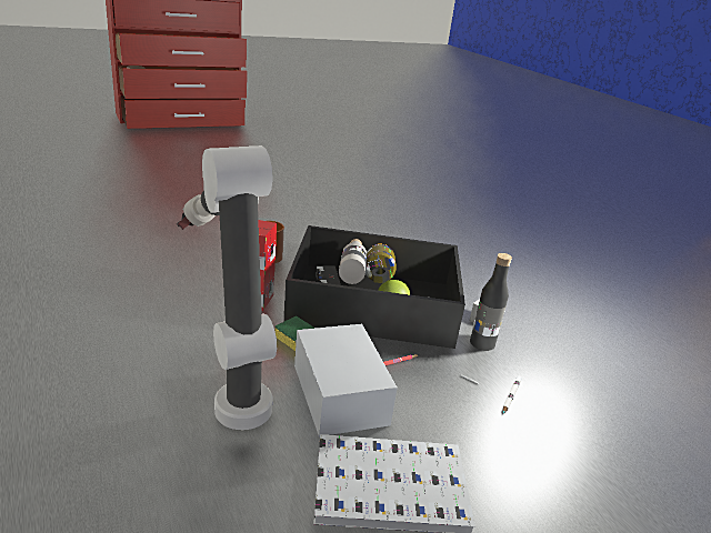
The jar at (380, 259) — depth in m?
Answer: 1.416 m
How far back from the lens is pixel (398, 381) in m?
Answer: 1.212 m
What is the depth value of pixel (512, 526) in m?
Answer: 0.925 m
Of the book at (391, 485) and the bottle at (491, 307), which is a longer way from the camera?
Answer: The bottle
how far away is pixel (400, 310) from the camera in this shot
[m]
Answer: 1.301 m
Pixel (377, 415) and pixel (264, 512): which of them is farther from the lens?
Answer: Pixel (377, 415)
How far does pixel (434, 449) lie from the point of view of this shot in m?
Answer: 1.027 m
